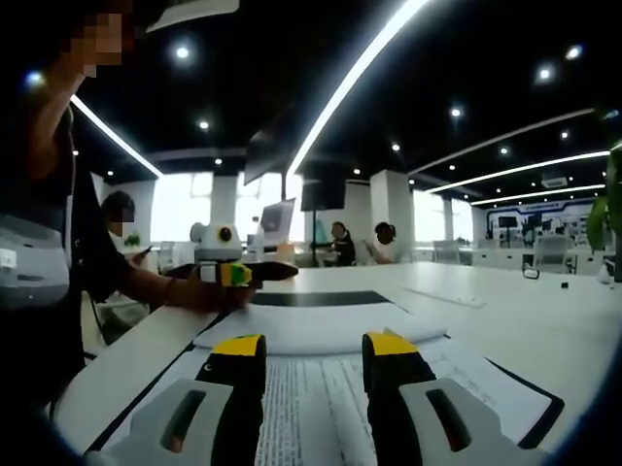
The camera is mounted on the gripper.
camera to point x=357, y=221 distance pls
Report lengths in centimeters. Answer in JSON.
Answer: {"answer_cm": 502.2}
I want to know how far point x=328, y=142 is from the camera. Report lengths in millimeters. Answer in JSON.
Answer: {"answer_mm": 3685}
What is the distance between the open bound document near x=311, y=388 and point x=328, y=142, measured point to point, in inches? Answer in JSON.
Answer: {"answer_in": 160.9}
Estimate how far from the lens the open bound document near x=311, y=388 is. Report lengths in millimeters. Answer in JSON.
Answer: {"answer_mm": 138}
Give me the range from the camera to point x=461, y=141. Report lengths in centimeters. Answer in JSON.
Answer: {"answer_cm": 293.1}
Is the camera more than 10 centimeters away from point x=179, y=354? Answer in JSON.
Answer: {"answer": true}
